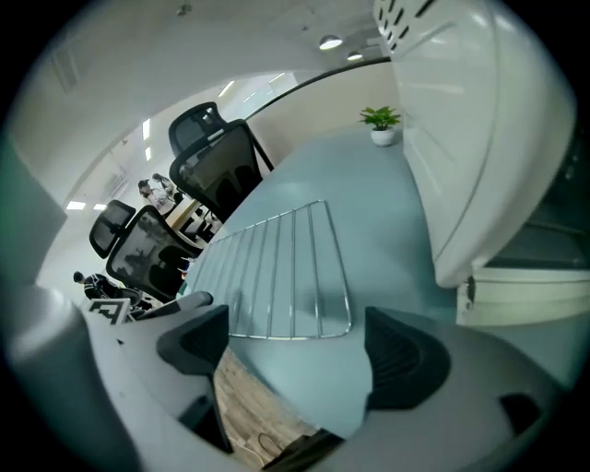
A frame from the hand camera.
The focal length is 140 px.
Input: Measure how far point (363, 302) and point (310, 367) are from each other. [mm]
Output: 84
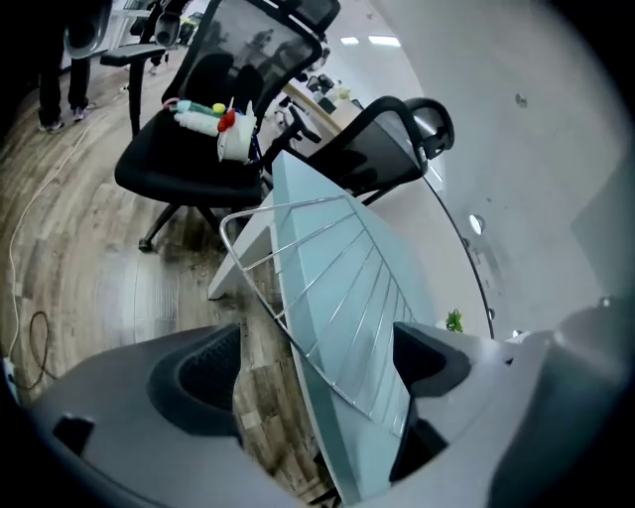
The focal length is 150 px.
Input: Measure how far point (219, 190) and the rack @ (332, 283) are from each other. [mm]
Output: 510
